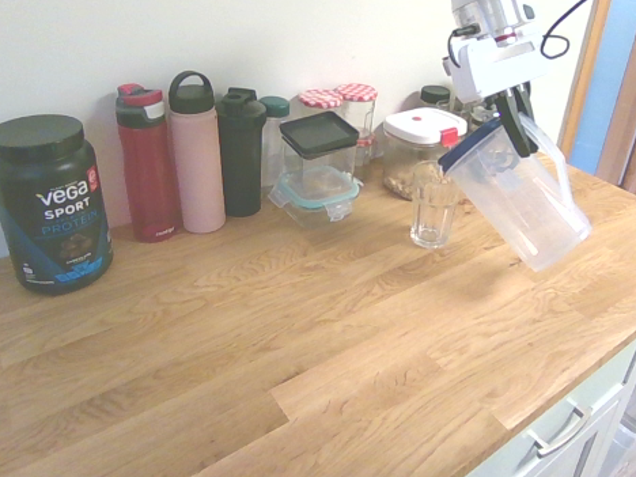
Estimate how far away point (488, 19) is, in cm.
70.3
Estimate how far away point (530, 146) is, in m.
0.746
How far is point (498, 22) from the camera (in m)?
0.703
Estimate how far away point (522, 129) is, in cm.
73.9
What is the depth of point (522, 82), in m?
0.758
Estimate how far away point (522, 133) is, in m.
0.739
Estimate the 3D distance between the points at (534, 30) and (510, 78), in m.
0.098
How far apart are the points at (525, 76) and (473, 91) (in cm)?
12.0
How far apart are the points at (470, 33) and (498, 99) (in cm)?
10.0
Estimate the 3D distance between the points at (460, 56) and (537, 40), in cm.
17.2
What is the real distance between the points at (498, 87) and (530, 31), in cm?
11.9
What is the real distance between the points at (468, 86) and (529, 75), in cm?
13.3
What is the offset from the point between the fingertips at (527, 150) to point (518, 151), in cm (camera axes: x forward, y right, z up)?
-0.1, -1.4, -0.2
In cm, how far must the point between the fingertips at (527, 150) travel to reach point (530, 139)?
1.6
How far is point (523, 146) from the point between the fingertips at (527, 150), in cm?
1.6
